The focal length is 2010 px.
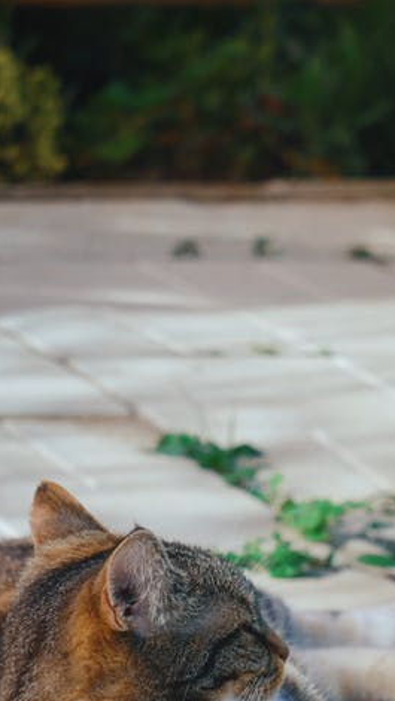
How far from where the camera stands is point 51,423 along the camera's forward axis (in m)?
5.74

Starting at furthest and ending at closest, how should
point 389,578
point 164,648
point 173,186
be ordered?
point 173,186
point 389,578
point 164,648

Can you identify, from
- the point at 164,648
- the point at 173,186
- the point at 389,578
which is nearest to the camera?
the point at 164,648

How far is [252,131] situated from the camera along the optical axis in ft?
34.3

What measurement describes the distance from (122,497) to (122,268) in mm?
2814

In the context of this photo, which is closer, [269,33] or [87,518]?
[87,518]

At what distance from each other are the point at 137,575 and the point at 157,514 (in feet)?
6.59

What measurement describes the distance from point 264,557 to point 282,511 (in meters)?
0.38

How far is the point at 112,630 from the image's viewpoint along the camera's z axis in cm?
303

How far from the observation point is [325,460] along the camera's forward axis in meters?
5.59

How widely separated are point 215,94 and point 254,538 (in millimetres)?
5808

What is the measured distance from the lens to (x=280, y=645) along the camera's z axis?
129 inches

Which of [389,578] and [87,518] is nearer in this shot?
[87,518]

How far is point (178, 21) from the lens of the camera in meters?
11.2

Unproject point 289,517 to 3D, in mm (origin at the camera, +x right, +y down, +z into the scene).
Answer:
(231, 418, 5015)

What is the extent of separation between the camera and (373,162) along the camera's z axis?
10.4 meters

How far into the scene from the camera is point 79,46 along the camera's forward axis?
1121cm

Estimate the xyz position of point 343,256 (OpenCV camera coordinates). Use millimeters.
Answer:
(601, -386, 8284)

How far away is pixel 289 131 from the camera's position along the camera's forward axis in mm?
10382

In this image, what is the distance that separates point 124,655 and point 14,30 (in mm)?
8330

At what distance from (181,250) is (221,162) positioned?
8.01 ft

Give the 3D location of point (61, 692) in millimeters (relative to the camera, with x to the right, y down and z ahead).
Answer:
(-211, 532, 3105)

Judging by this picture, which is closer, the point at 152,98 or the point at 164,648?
the point at 164,648
